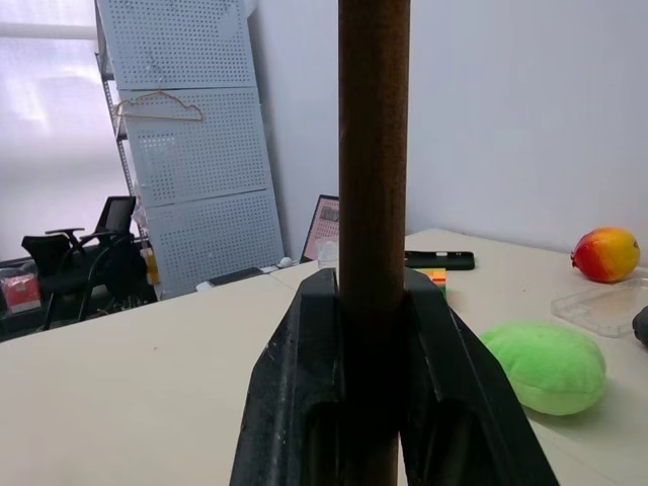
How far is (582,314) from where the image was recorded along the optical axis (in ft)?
1.43

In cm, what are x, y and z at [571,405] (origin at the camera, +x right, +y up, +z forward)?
(17.6, -11.4, 27.5)

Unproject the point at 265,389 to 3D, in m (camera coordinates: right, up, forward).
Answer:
(-0.008, -0.023, 0.062)

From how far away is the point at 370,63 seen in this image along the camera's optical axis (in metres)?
0.07

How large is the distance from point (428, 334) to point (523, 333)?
286 mm

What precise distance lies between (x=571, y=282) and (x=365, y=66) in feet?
1.87

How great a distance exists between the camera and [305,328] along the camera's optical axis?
66 millimetres

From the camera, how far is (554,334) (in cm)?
29.9

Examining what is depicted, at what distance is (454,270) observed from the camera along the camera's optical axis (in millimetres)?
631

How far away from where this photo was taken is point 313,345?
6.3cm

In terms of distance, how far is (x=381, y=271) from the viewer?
71 mm

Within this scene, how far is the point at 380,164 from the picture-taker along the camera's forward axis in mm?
67

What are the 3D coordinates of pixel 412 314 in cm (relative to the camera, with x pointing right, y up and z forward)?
(1.6, -1.3, 7.0)

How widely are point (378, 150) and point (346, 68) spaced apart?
15 millimetres

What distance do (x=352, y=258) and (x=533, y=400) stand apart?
11.05 inches

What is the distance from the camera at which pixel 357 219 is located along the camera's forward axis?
2.73 inches

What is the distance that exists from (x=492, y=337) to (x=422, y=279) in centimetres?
28.7
